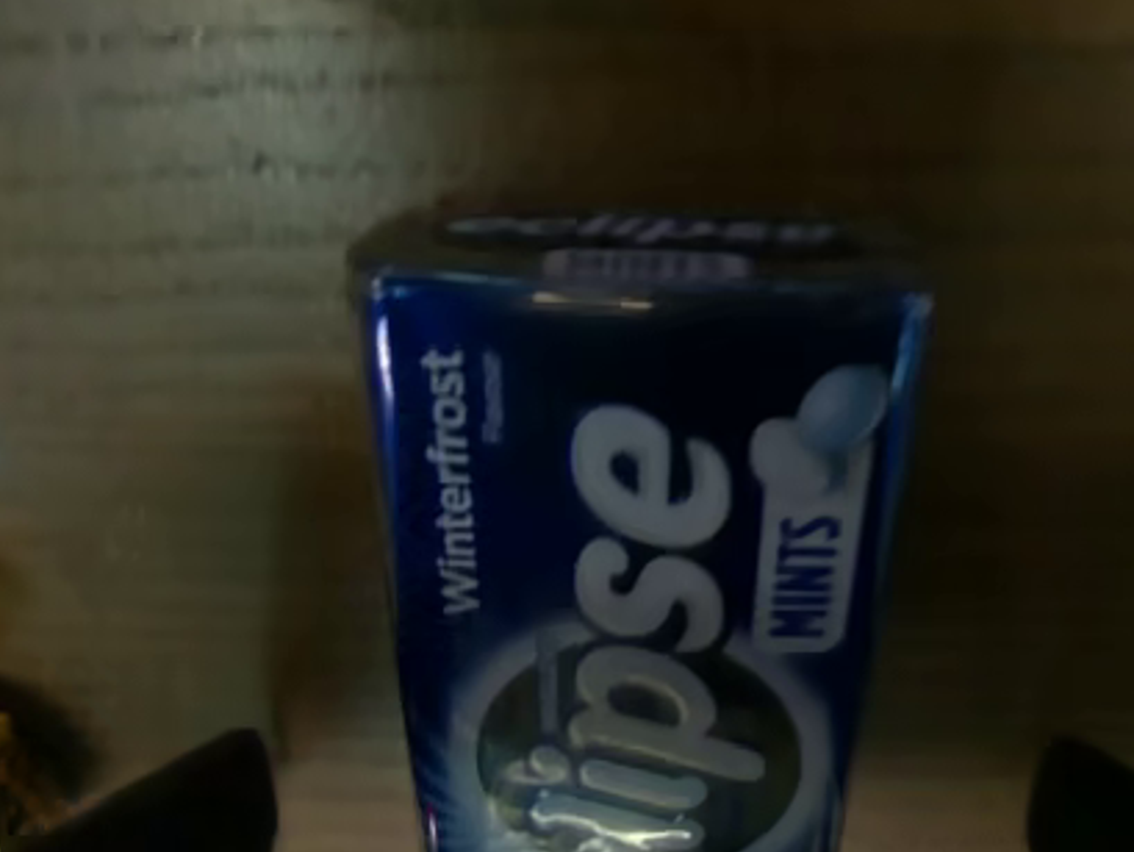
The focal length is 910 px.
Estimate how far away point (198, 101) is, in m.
0.075
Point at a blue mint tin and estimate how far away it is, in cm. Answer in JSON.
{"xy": [644, 367], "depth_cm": 6.0}
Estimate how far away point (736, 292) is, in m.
0.059
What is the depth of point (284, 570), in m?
0.094
